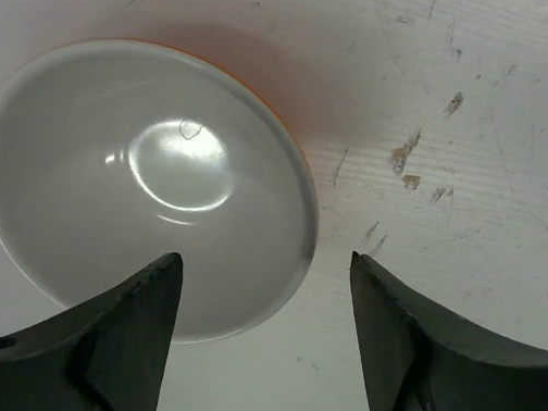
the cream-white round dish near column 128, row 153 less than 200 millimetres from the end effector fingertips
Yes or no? yes
